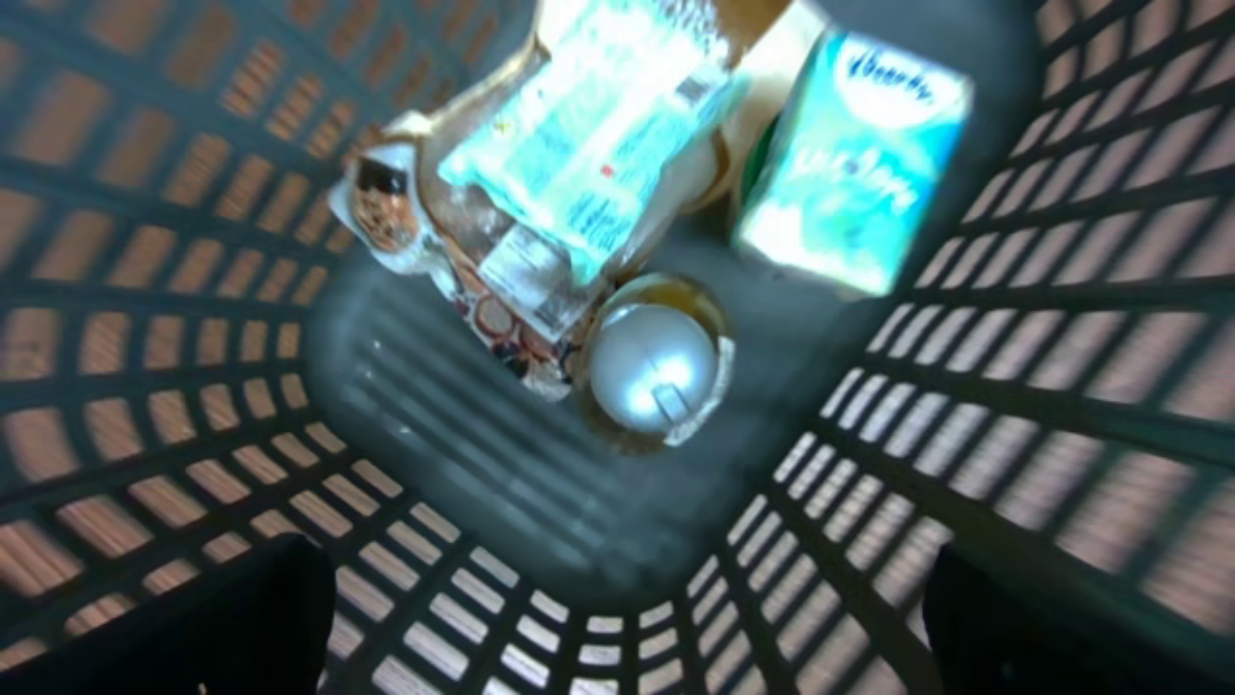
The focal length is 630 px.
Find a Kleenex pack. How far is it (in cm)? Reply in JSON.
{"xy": [873, 118], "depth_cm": 19.5}
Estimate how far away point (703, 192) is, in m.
0.30
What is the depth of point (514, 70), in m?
0.28
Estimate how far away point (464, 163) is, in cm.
25.1
